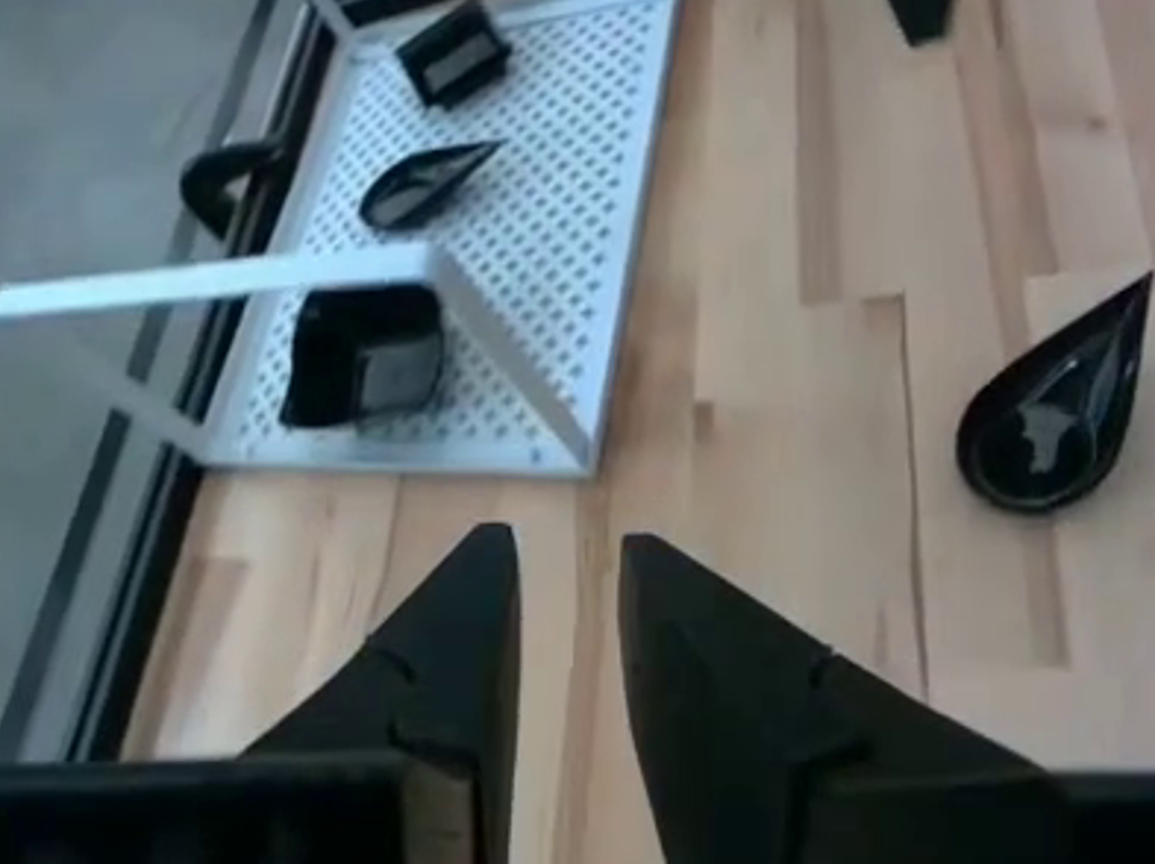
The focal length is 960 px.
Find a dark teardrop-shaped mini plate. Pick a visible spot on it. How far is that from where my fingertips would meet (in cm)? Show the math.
Where the fingertips would meet: at (575, 571), depth ≈ 11.0 cm
Dark teardrop-shaped mini plate: at (1050, 415), depth ≈ 33.0 cm
Forward = object depth - fingertip depth = 33.0 - 11.0 = 22.0 cm
Right of the fingertips ≈ 18.7 cm
Down from the fingertips ≈ -1.5 cm
Total distance = sqrt(forward^2 + right^2 + down^2) = sqrt(22.0^2 + 18.7^2 + (-1.5)^2) = 28.9 cm
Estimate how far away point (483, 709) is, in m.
0.067
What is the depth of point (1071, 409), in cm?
32.7
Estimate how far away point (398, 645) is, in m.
0.076
